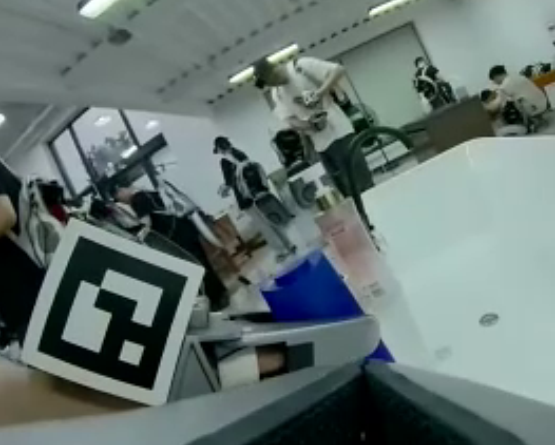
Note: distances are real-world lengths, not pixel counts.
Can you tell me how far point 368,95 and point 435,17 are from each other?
1.804m

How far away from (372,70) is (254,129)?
220.5cm

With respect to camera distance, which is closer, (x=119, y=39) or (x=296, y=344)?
(x=296, y=344)

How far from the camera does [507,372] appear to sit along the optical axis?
0.668 meters

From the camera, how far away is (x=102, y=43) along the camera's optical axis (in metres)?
2.931

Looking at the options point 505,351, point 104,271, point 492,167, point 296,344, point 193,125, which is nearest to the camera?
point 104,271

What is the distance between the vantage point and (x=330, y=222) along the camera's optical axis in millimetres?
479

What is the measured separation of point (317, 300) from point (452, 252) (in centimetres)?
142.5

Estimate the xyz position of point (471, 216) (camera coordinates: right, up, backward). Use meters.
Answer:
(0.933, 0.024, -1.354)

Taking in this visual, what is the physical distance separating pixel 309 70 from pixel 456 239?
1.562m

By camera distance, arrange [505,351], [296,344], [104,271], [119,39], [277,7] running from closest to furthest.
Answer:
[104,271], [296,344], [505,351], [119,39], [277,7]

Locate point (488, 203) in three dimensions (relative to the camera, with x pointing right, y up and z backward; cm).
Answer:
(99.8, 8.5, -129.9)

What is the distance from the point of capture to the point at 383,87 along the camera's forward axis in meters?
4.825

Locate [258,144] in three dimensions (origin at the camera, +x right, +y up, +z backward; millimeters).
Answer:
(-335, 1270, -5237)

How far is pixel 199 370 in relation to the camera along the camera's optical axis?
0.149m

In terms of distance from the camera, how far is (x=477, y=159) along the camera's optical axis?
4.126 ft

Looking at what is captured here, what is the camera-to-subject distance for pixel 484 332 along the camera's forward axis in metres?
0.843

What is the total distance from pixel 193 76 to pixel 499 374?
497.0cm

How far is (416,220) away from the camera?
4.675ft

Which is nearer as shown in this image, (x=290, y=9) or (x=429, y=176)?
(x=429, y=176)

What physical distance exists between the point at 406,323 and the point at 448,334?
673 millimetres

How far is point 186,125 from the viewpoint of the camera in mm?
5497

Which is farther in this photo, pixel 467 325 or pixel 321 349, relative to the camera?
pixel 467 325
